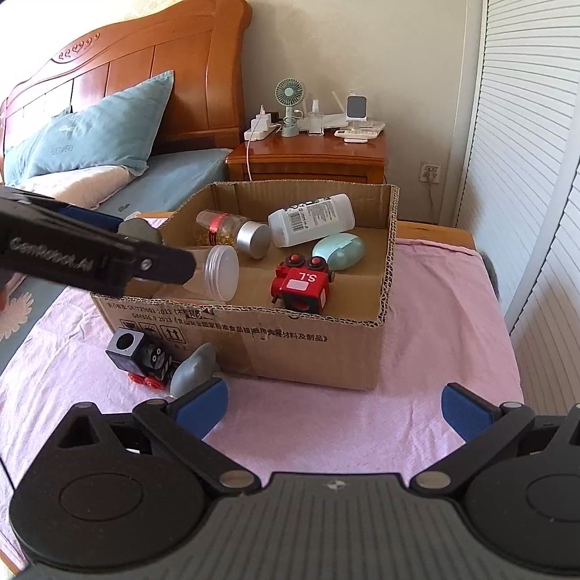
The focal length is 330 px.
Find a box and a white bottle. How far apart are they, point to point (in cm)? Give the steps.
Box: pixel (258, 339), depth ≈ 22.5 cm
White bottle: pixel (311, 220), depth ≈ 34.1 cm
Difference across the image ≈ 11.6 cm
Depth difference = 34.1 - 22.5 = 11.6 cm
Total distance = √(difference across the image² + depth difference²) = √(11.6² + 11.6²) = 16.4 cm
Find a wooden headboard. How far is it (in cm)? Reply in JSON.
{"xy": [194, 37], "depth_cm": 80.3}
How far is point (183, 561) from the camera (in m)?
0.034
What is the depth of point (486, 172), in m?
0.921
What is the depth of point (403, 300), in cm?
33.5
